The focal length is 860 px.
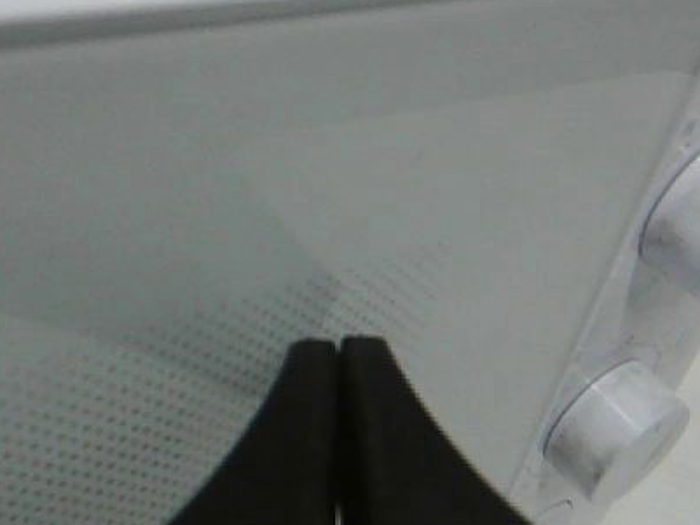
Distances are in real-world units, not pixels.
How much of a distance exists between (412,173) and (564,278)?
5.5 cm

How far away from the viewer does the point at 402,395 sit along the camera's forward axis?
100 millimetres

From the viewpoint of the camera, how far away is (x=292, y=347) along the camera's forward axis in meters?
0.115

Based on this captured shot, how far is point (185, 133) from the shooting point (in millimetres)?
90

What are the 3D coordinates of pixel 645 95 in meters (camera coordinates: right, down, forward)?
(0.046, -0.026, 0.134)

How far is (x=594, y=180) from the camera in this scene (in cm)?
14.2

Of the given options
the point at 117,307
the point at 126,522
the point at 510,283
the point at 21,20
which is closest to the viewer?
the point at 21,20

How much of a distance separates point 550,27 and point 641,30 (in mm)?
19

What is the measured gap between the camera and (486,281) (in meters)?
0.143

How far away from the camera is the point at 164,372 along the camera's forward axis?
4.35 inches

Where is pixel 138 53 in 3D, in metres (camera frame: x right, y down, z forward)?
(-0.020, -0.020, 0.081)

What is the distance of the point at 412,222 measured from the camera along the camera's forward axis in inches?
4.77

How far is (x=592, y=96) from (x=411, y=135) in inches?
1.32

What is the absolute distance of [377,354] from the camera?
0.365 feet

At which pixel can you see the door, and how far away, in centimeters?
[131, 234], 9.4 centimeters

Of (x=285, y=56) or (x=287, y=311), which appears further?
(x=287, y=311)

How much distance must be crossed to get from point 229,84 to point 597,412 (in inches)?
6.54

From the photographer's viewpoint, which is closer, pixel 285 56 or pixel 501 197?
pixel 285 56
